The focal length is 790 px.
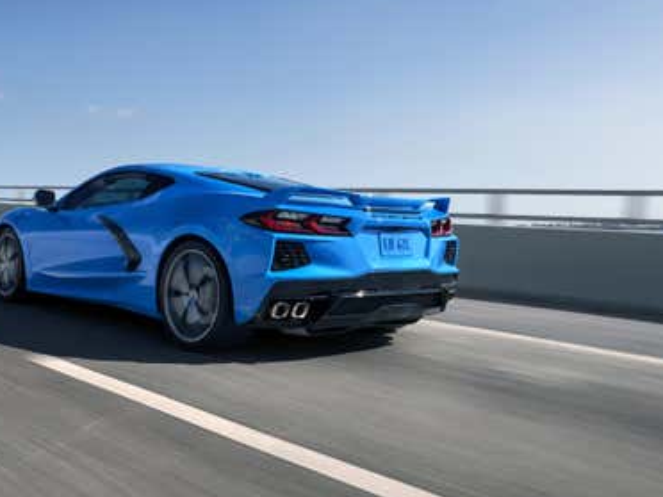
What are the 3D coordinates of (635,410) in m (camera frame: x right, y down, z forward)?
(1.63, 0.87, 4.33)

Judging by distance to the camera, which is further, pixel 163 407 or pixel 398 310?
pixel 398 310

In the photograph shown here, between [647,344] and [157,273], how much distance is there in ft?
12.7

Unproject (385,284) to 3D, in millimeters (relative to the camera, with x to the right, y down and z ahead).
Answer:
(357, 236, 5239)

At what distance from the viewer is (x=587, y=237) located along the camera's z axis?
9312 millimetres

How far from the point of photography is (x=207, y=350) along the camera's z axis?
17.4ft

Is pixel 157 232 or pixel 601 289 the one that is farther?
pixel 601 289

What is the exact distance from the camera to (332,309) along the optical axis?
503 cm

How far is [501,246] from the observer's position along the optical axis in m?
10.4

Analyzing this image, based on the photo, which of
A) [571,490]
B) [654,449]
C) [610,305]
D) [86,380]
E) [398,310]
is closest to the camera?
[571,490]

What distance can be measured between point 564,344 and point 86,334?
366cm

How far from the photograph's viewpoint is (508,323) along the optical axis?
7.23 m

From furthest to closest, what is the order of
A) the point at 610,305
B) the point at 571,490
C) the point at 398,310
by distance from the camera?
the point at 610,305
the point at 398,310
the point at 571,490

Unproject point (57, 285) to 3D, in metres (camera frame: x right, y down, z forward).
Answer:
(-2.37, 0.33, 6.74)

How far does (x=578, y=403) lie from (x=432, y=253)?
1.58 metres

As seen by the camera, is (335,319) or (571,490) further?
(335,319)

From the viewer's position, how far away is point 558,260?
9.61m

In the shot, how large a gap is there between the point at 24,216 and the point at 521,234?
5.99m

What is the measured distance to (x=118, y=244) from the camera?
19.8 feet

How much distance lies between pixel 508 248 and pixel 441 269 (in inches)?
191

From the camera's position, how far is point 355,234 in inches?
202

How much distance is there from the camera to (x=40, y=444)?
11.0 feet

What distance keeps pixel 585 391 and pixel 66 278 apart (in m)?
4.24
